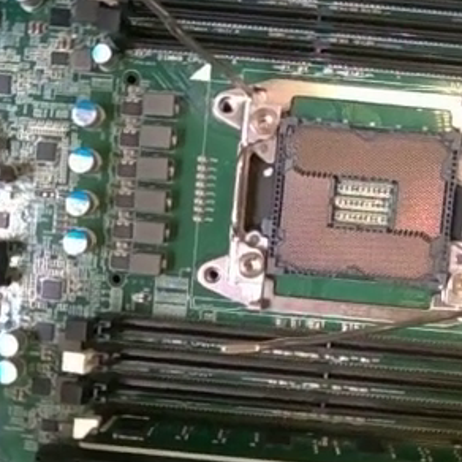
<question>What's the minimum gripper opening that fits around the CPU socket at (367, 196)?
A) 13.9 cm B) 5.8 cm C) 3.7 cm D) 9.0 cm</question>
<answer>B</answer>
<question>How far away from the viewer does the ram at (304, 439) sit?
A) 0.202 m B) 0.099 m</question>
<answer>A</answer>
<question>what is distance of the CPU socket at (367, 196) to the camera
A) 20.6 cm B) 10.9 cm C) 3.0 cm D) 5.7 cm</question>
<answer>A</answer>
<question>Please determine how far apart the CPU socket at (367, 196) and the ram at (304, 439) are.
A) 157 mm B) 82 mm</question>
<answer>B</answer>
